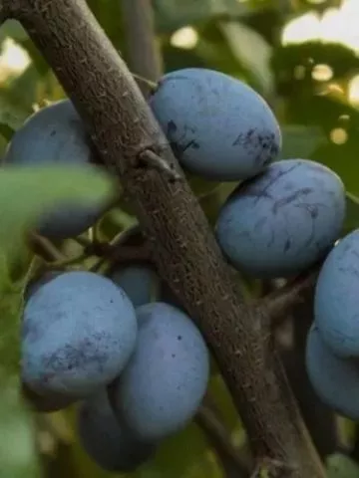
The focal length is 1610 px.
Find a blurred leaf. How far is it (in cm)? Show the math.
Position in the image: (245, 53)
Opposite edges: (231, 22), (272, 90)
Size in pixels = sqrt((272 - 231)^2 + (90 - 22)^2) = 79 px
Actual size: about 3.4 cm
Depth = focal length * actual size / size in pixels = 1610 * 3.4 / 79 = 69.3 cm
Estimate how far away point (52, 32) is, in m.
0.42
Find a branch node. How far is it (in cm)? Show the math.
Position in the image: (159, 164)
Opposite edges: (140, 152), (182, 179)
Size in pixels = sqrt((182 - 140)^2 + (179 - 152)^2) = 50 px
Actual size: about 1.4 cm
Depth = focal length * actual size / size in pixels = 1610 * 1.4 / 50 = 45.1 cm
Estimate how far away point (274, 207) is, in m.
0.47
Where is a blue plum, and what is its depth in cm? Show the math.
Position in the image: (57, 149)
Opposite edges: (44, 108), (74, 235)
Size in pixels = sqrt((74 - 44)^2 + (235 - 108)^2) = 130 px
Actual size: about 3.7 cm
Depth = focal length * actual size / size in pixels = 1610 * 3.7 / 130 = 45.8 cm
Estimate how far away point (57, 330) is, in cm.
43.4
